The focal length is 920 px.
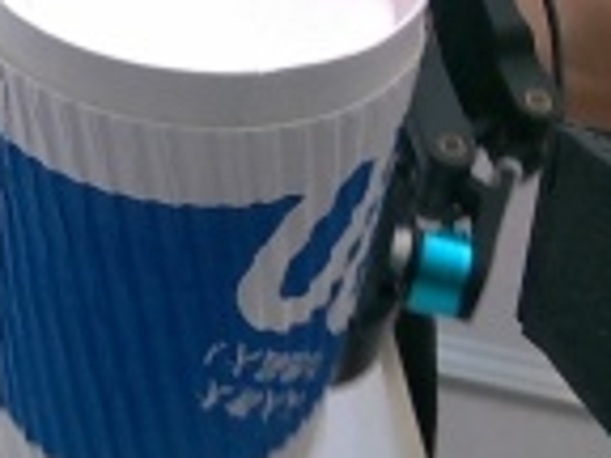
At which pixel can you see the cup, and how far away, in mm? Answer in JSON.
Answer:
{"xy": [197, 209], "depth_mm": 111}

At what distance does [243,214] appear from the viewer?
0.370 feet

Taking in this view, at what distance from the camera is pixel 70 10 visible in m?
0.11

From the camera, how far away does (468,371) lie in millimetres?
1457

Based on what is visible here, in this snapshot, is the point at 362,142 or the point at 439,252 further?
the point at 439,252

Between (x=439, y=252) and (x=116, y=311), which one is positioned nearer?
(x=116, y=311)

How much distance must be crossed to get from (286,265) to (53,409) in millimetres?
41

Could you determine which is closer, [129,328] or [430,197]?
[129,328]

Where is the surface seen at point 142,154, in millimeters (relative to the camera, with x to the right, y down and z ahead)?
(-19, -9, 106)

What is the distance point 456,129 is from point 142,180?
0.10 m

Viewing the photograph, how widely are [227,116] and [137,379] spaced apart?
0.135 feet

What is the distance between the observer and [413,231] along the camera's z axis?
18.3cm

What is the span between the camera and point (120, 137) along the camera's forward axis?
0.10m

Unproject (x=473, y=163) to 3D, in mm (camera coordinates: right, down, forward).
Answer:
(31, -13, 190)

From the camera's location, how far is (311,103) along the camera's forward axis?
4.25 inches

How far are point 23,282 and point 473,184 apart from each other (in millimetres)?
101

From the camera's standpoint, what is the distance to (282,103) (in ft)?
0.35

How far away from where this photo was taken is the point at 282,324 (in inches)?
4.98
